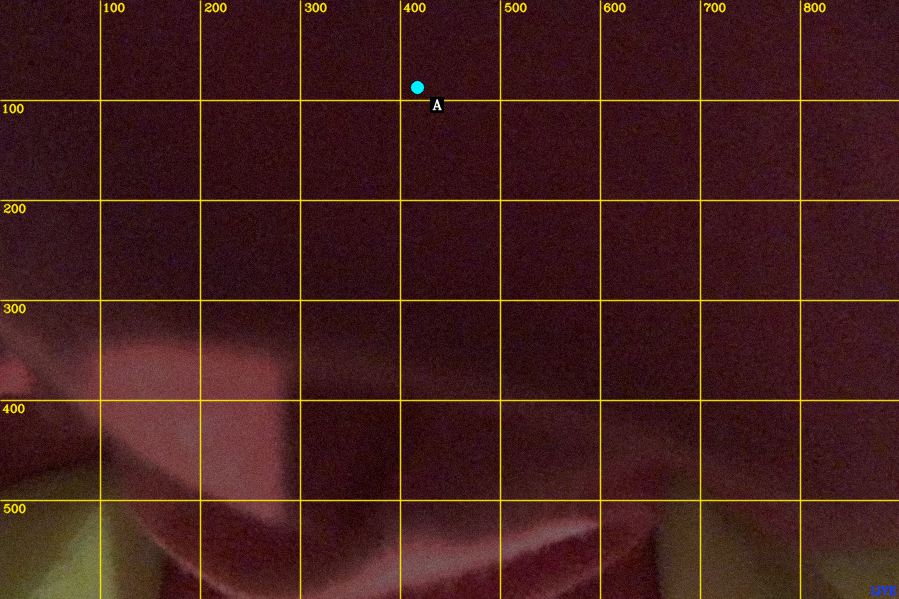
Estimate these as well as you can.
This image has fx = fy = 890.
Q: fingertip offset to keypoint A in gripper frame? 0.1 cm right, 4.7 cm up, 0.2 cm back.
